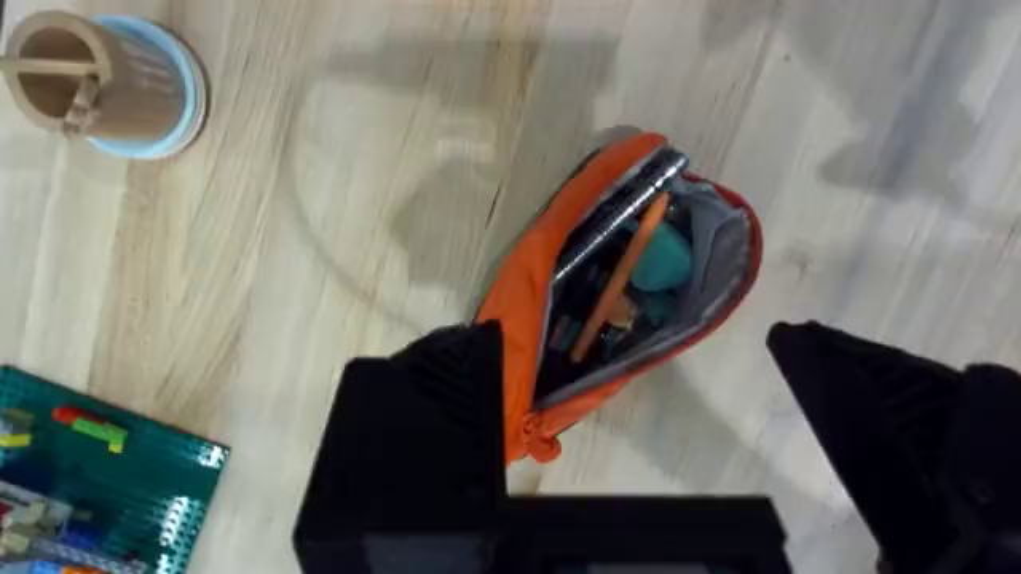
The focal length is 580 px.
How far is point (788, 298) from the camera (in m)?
0.393
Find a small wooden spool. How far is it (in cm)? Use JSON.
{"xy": [104, 88], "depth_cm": 28.6}
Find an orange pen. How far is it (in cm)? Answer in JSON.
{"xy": [614, 287], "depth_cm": 34.3}
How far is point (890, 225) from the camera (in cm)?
38.4
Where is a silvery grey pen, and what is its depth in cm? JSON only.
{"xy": [614, 216], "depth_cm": 33.0}
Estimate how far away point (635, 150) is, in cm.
29.2
